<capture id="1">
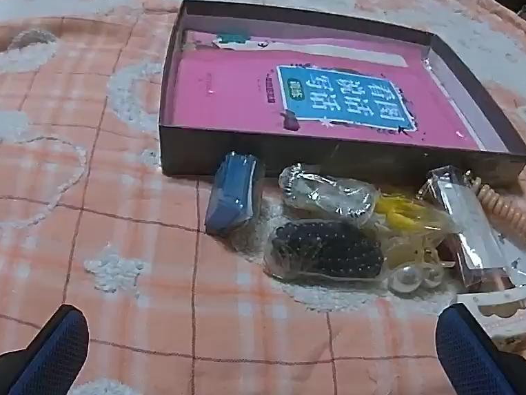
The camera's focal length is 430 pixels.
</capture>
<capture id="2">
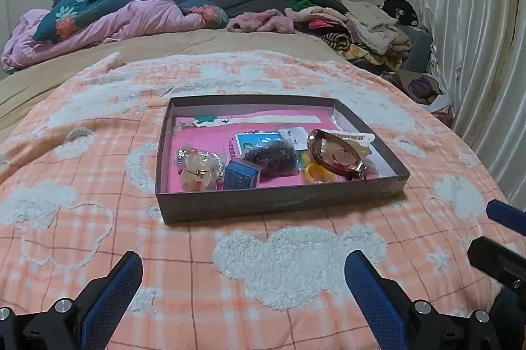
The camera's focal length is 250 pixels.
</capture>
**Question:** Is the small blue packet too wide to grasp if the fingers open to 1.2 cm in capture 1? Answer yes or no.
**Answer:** yes

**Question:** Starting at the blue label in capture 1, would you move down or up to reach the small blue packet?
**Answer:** down

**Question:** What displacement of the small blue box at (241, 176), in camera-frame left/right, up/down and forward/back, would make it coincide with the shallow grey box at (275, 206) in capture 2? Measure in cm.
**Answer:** right: 3.5 cm, down: 3.0 cm, forward: 1.4 cm

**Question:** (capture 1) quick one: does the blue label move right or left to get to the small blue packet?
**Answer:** left

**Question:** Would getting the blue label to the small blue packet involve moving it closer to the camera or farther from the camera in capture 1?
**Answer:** closer

